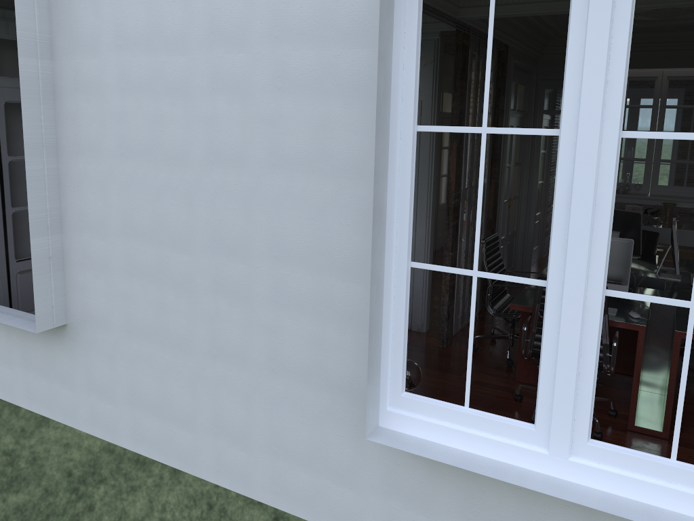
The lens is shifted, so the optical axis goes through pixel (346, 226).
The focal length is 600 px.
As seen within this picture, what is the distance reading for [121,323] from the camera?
3.50 metres

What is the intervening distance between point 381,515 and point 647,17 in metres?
5.00

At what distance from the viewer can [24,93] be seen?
335 cm

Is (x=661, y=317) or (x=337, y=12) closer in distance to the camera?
(x=337, y=12)

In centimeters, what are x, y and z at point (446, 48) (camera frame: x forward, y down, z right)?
(812, -241, 135)

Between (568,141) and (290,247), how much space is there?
4.43 feet

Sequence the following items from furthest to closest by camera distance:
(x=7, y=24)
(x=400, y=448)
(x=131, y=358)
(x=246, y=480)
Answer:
(x=7, y=24), (x=131, y=358), (x=246, y=480), (x=400, y=448)

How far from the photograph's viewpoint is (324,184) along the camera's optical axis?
271 centimetres

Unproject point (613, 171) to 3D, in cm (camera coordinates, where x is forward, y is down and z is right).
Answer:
(201, -18, 89)

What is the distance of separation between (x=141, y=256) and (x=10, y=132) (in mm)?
2898

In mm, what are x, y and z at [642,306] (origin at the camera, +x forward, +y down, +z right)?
(4271, 564, 2101)

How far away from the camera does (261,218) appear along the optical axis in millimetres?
2906

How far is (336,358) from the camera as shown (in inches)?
110

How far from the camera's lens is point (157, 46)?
3.08 m

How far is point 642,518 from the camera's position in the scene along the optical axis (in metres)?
2.01

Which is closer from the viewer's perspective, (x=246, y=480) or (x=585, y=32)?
(x=585, y=32)

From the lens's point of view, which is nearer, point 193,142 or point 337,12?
point 337,12

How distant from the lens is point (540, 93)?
7430 millimetres

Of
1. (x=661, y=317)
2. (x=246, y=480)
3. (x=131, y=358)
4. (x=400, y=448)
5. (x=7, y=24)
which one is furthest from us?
(x=7, y=24)

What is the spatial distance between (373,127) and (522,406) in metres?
2.70

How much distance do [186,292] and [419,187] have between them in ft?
9.49

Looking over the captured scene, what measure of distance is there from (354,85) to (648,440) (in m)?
3.04

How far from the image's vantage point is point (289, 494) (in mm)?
3061
